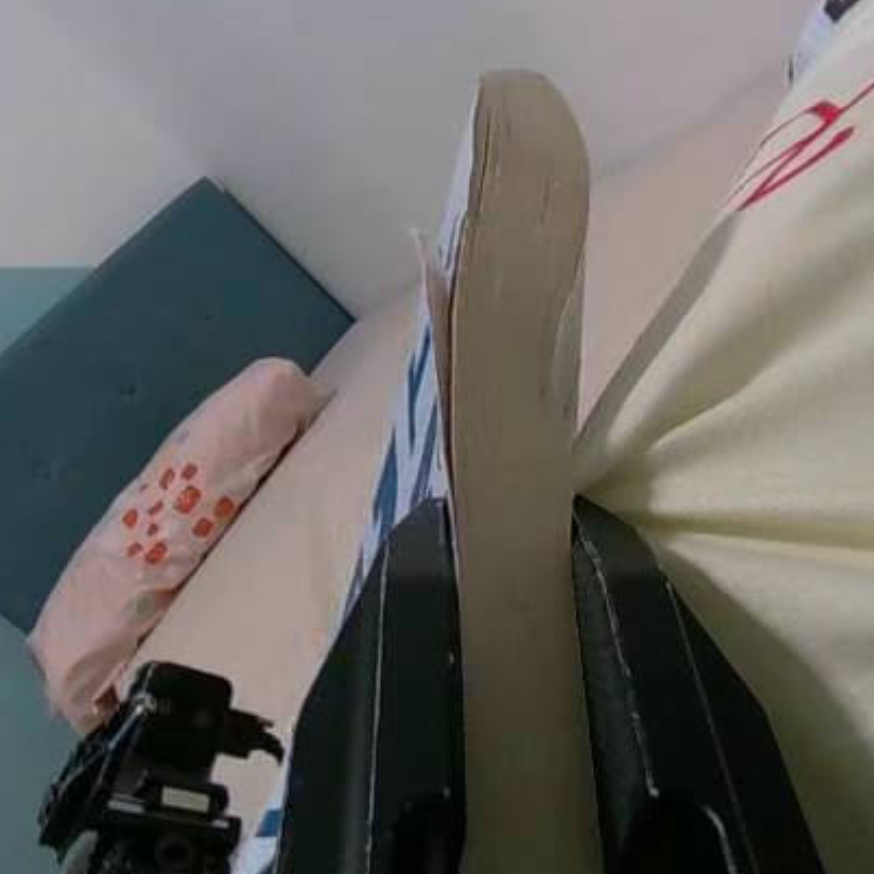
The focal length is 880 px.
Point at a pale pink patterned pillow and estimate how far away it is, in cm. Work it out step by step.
Position in the image: (175, 516)
Opposite edges: (48, 692), (285, 359)
Apparent size = sqrt((285 - 48)^2 + (692 - 359)^2) = 409 px
Real size ≈ 54.1 cm
Distance from the camera = focal length * real size / apparent size = 880 * 54.1 / 409 = 116.4 cm
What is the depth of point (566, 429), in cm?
9.9
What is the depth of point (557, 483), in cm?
9.4
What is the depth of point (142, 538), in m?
1.161
